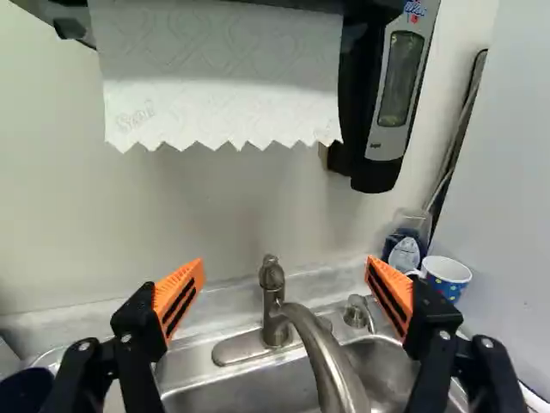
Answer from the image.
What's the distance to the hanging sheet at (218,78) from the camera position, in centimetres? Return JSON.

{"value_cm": 17.5}

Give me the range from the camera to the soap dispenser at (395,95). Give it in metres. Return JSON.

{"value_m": 0.310}

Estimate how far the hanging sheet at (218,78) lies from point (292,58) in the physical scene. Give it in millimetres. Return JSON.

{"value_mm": 69}

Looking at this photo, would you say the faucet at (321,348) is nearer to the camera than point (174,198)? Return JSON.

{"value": true}

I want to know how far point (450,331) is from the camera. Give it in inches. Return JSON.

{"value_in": 4.3}

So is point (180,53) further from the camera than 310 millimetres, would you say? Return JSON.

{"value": false}

